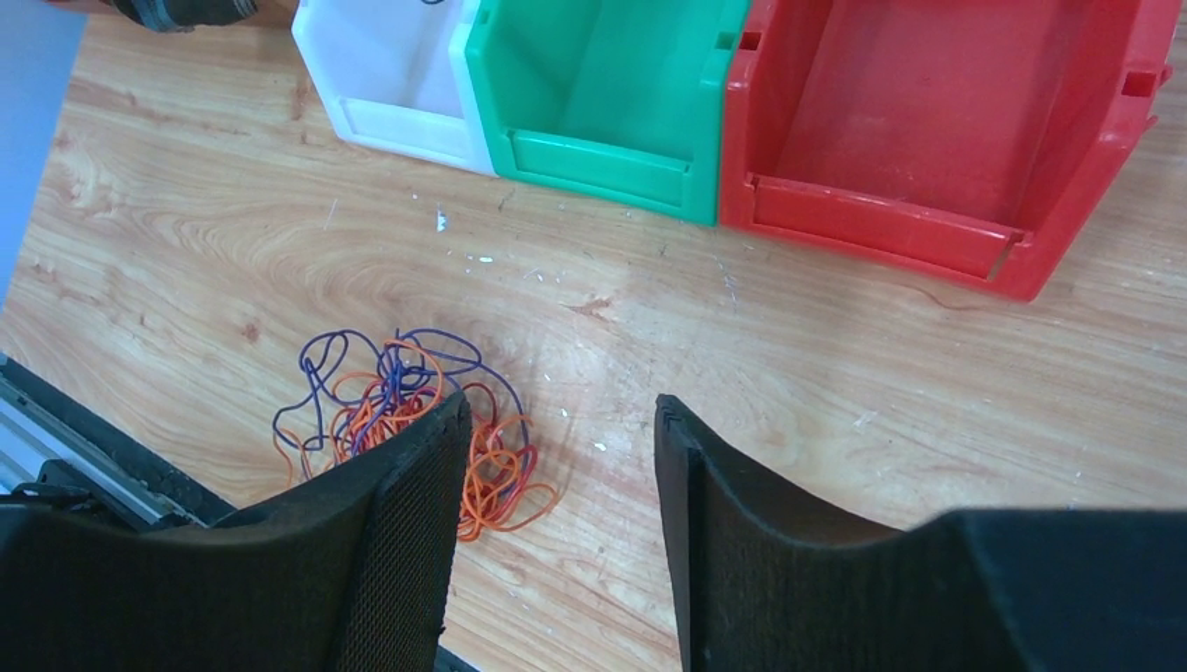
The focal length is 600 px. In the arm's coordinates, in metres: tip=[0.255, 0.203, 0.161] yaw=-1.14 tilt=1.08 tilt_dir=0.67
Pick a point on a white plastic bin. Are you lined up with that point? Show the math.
White plastic bin: pixel (381, 48)
Going straight down, the gripper lands at: (704, 420)
Error right in the image ≈ -0.181 m
Error up in the image ≈ 0.221 m
Image right, in the arm's axes = (cos(yaw), sin(yaw)) = (cos(-1.14), sin(-1.14)) = (0.418, -0.909)
Image up, in the arm's axes = (-sin(yaw), cos(yaw)) = (0.909, 0.418)
Move = error right · image right + error up · image up = -0.181 · (0.418, -0.909) + 0.221 · (0.909, 0.418) = (0.125, 0.257) m
Goal = tip + move = (0.255, 0.203) + (0.125, 0.257) = (0.380, 0.460) m
Length of the move = √(0.125² + 0.257²) = 0.286 m
Lined up (within 0.02 m)? 0.286 ≥ 0.02, so no
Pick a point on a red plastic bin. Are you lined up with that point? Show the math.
Red plastic bin: pixel (937, 119)
Going straight down, the gripper lands at: (704, 420)
Error right in the image ≈ 0.106 m
Error up in the image ≈ 0.128 m
Image right, in the arm's axes = (cos(yaw), sin(yaw)) = (cos(-1.14), sin(-1.14)) = (0.418, -0.909)
Image up, in the arm's axes = (-sin(yaw), cos(yaw)) = (0.909, 0.418)
Move = error right · image right + error up · image up = 0.106 · (0.418, -0.909) + 0.128 · (0.909, 0.418) = (0.161, -0.043) m
Goal = tip + move = (0.255, 0.203) + (0.161, -0.043) = (0.416, 0.160) m
Length of the move = √(0.161² + (-0.043)²) = 0.167 m
Lined up (within 0.02 m)? 0.167 ≥ 0.02, so no
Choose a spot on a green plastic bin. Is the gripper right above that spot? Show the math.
Green plastic bin: pixel (599, 73)
Going straight down, the gripper lands at: (704, 420)
Error right in the image ≈ -0.050 m
Error up in the image ≈ 0.187 m
Image right, in the arm's axes = (cos(yaw), sin(yaw)) = (cos(-1.14), sin(-1.14)) = (0.418, -0.909)
Image up, in the arm's axes = (-sin(yaw), cos(yaw)) = (0.909, 0.418)
Move = error right · image right + error up · image up = -0.050 · (0.418, -0.909) + 0.187 · (0.909, 0.418) = (0.149, 0.124) m
Goal = tip + move = (0.255, 0.203) + (0.149, 0.124) = (0.404, 0.327) m
Length of the move = √(0.149² + 0.124²) = 0.194 m
Lined up (within 0.02 m)? 0.194 ≥ 0.02, so no
